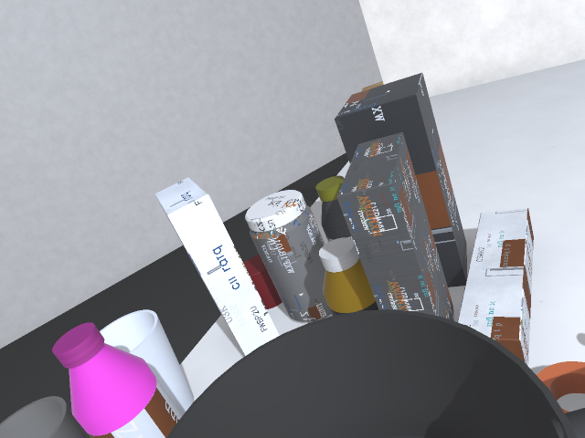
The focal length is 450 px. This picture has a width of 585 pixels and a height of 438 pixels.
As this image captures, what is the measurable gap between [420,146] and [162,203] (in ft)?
0.772

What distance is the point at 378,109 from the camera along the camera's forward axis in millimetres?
380

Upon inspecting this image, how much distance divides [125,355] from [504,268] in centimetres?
31.4

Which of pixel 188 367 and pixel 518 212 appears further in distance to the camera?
pixel 188 367

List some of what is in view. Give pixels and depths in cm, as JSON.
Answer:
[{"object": "bottle", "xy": [113, 389], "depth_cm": 30.4}, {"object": "jar", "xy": [291, 252], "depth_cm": 44.1}, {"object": "box", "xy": [501, 280], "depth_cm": 37.7}]

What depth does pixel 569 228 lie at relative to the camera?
45.9 cm

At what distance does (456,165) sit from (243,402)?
52.7cm

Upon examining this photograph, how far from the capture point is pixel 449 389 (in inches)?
10.90

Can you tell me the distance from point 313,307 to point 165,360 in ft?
0.502

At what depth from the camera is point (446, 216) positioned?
41.1 centimetres

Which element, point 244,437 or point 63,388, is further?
point 63,388

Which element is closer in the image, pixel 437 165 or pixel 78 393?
pixel 78 393

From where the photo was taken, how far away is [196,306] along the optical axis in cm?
251.0

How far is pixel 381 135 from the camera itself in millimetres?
391

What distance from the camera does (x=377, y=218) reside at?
290 millimetres

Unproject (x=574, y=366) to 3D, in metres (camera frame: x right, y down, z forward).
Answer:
(0.190, 0.099, 0.303)

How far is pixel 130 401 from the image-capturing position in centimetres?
30.7

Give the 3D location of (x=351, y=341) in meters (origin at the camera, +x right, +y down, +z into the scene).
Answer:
(0.038, 0.080, 0.293)
